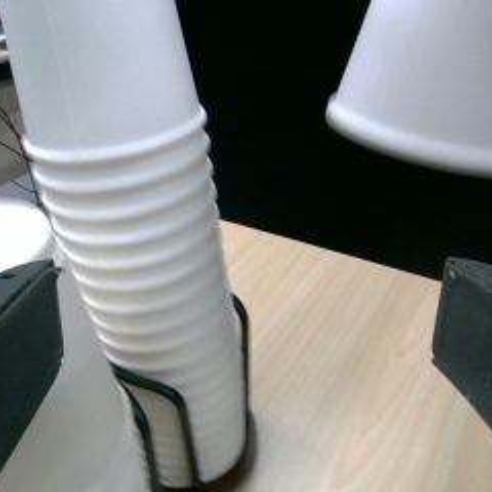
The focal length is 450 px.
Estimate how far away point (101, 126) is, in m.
0.183
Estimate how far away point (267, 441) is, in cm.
34.5
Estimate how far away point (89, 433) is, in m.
0.173
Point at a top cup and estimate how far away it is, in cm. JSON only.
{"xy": [99, 60], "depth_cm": 17.5}
